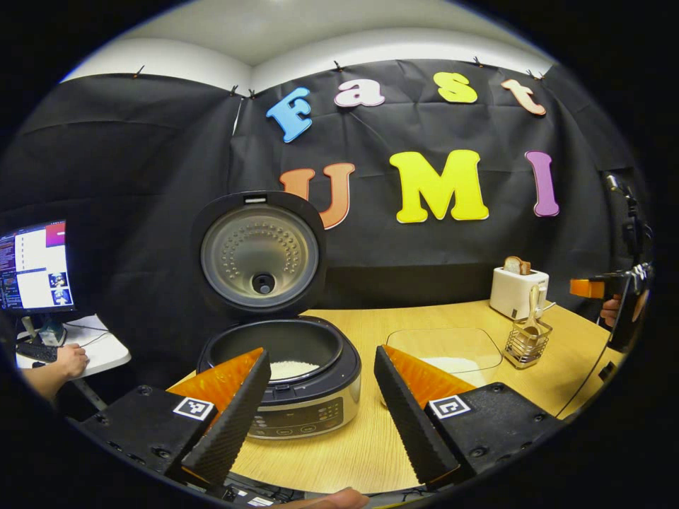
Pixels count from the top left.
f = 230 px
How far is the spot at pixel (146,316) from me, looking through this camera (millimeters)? 601 millimeters
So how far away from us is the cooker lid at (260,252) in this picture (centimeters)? 34.4 centimeters
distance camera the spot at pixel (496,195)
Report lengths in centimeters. 61.3 centimeters
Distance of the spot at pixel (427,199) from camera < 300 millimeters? no
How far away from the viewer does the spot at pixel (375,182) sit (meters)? 0.760 meters
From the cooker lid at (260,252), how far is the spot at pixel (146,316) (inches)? 28.7 inches
